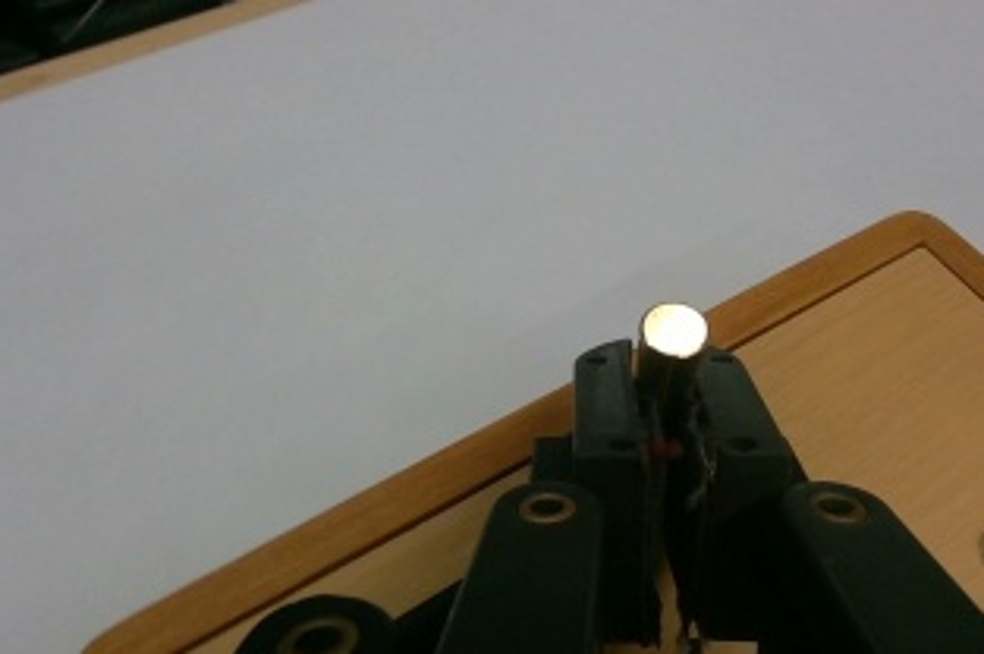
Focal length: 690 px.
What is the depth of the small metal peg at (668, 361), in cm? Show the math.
Real size ≈ 1.4 cm
Opposite edges: (660, 415), (678, 306)
Size in the image = sqrt((678 - 660)^2 + (415 - 306)^2) = 110 px
Distance = focal length * real size / size in the image = 690 * 1.4 / 110 = 8.8 cm
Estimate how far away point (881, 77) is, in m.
0.220
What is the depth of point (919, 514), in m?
0.131
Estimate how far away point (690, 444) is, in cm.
8.5
